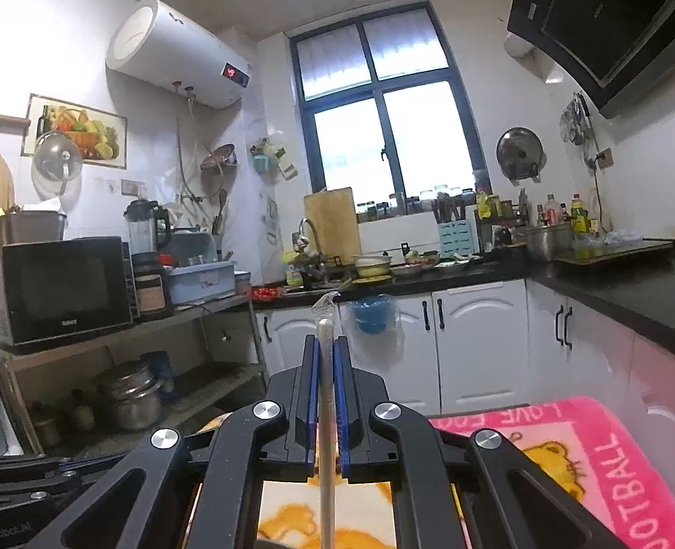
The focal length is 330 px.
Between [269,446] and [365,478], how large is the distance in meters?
0.025

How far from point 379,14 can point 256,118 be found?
128.1cm

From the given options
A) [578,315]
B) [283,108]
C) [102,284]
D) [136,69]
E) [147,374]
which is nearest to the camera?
[578,315]

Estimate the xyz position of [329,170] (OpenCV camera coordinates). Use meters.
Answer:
(-0.051, -0.699, 2.129)

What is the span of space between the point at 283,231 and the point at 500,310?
1.423 m

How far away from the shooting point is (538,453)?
0.371 m

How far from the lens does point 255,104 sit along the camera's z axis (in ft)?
6.441

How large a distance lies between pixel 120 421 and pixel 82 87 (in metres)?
1.451

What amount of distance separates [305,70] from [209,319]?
191.4cm

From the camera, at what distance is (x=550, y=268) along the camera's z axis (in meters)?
0.979

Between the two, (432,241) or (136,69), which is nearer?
(136,69)

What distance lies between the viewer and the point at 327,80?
2084mm

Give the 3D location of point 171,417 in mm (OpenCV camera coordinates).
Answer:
(-585, 517, 974)

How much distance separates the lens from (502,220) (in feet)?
5.228

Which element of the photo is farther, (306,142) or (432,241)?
(306,142)

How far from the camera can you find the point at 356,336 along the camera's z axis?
1.434 metres

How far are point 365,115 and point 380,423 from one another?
7.337 feet

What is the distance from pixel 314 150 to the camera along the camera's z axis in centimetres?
213.1

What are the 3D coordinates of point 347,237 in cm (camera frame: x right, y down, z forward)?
(5.8, -21.9, 194.6)

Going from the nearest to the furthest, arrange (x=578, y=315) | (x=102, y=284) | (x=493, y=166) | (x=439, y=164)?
(x=578, y=315), (x=102, y=284), (x=493, y=166), (x=439, y=164)

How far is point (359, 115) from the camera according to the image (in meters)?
2.025

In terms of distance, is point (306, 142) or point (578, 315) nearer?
point (578, 315)

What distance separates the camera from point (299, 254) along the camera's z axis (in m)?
1.817
